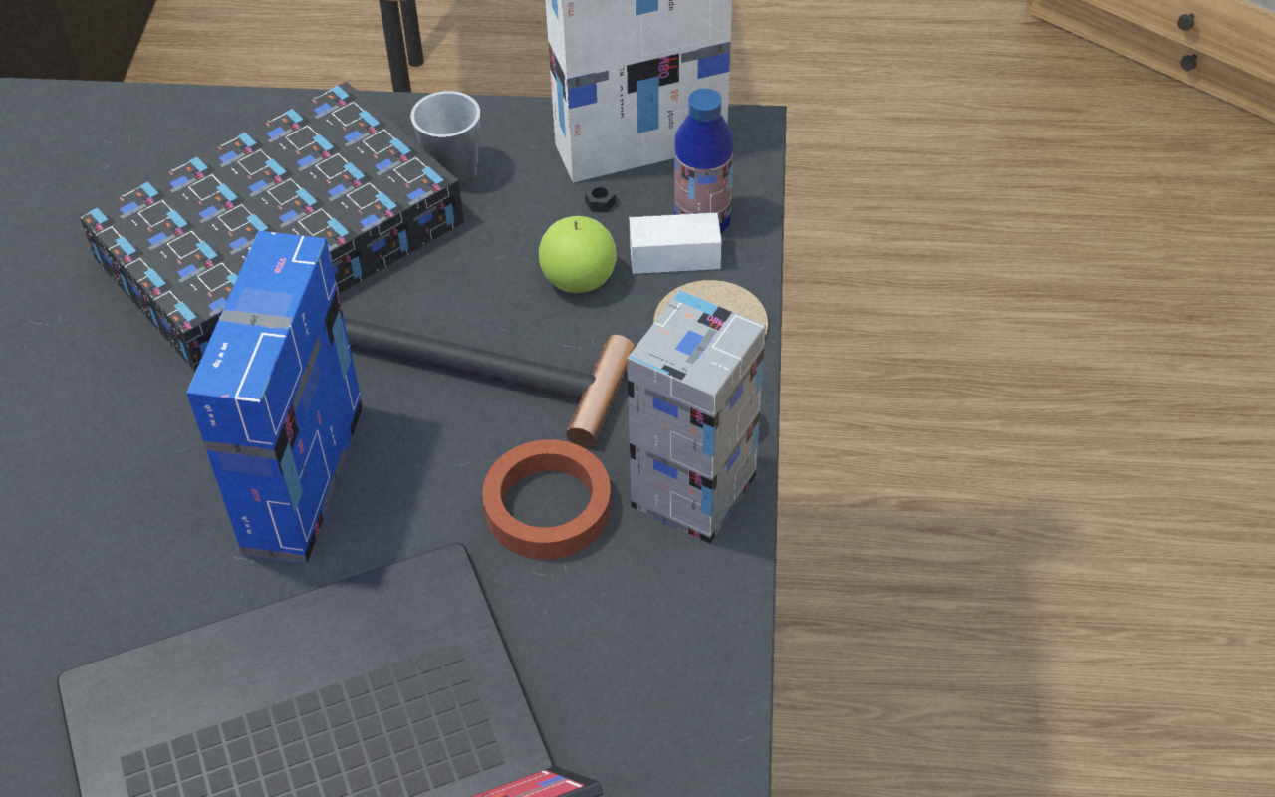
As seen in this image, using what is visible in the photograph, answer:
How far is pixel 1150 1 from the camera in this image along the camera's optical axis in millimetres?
2823

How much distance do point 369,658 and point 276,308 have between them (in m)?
0.278

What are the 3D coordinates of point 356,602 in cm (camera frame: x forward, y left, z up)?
(134.1, 22.3, -16.1)

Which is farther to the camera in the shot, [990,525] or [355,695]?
[990,525]

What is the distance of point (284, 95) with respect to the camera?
175.2 cm

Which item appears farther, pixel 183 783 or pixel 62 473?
pixel 62 473

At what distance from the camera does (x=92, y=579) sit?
137.3cm

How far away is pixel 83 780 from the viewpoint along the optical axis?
1.245 metres

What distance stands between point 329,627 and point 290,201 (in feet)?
1.453

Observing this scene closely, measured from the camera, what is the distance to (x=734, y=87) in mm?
3001

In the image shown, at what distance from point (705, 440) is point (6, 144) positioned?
0.858 meters

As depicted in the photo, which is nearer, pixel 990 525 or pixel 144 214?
pixel 144 214

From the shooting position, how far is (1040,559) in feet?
7.718

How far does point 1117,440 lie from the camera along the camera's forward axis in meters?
2.484

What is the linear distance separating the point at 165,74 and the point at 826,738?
5.665 feet

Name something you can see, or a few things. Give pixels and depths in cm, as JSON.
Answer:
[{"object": "hammer", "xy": [512, 370], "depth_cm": 147.8}, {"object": "box", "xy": [274, 187], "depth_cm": 158.2}]

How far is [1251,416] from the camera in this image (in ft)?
8.230

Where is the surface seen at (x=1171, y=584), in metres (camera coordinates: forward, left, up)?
(2.323, -0.733, -0.255)
